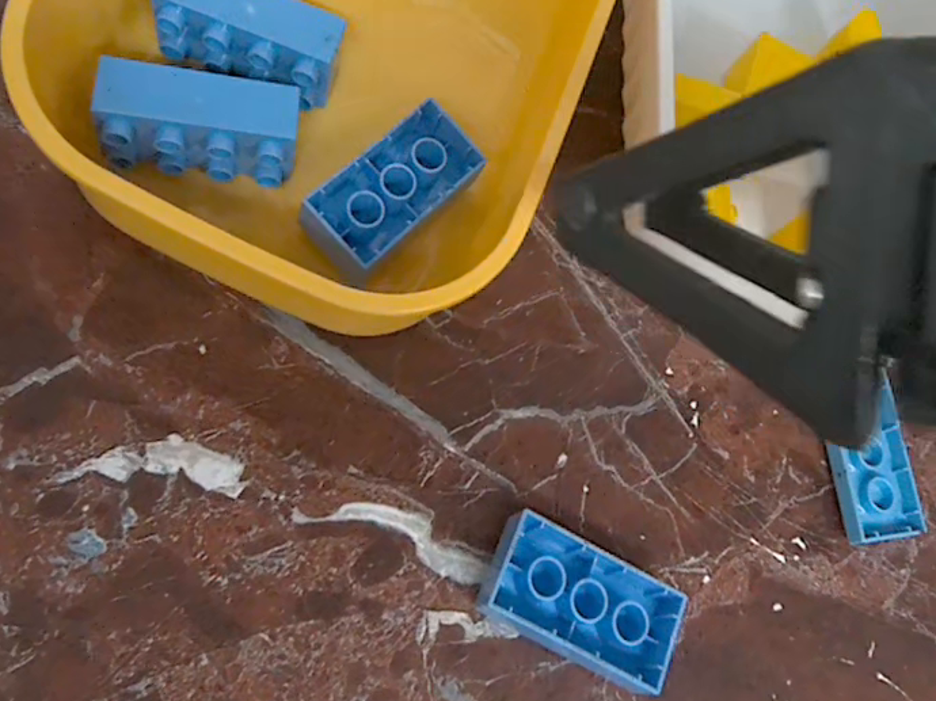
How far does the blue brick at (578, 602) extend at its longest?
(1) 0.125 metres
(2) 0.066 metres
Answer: 2
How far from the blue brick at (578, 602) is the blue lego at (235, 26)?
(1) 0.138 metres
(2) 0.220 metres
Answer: 2
